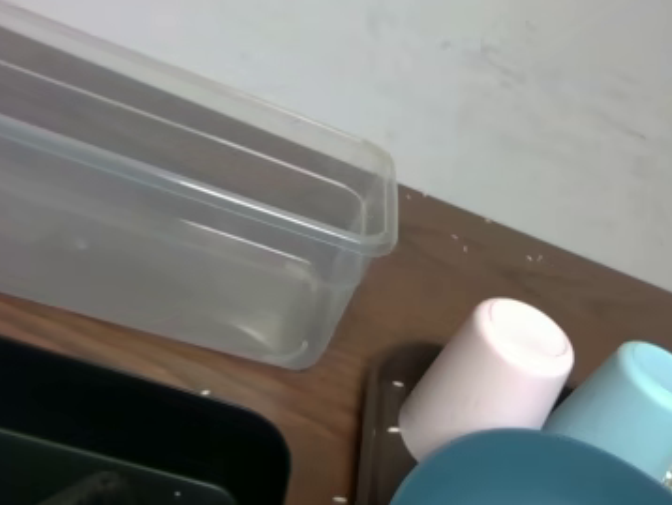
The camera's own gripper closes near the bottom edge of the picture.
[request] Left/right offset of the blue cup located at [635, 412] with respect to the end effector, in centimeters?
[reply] Roughly 11 centimeters to the right for the blue cup located at [635, 412].
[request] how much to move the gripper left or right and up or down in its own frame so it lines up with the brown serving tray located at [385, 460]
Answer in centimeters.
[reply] The alignment correction needed for the brown serving tray located at [385, 460] in the tool frame is 2 centimeters to the left and 15 centimeters down.
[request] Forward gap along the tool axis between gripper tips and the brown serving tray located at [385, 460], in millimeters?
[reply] About 171 millimeters.
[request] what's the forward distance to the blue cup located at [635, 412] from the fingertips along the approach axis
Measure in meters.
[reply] Roughly 0.18 meters.
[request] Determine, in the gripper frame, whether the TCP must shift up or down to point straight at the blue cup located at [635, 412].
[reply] In gripper coordinates, the vertical direction toward the blue cup located at [635, 412] is down.
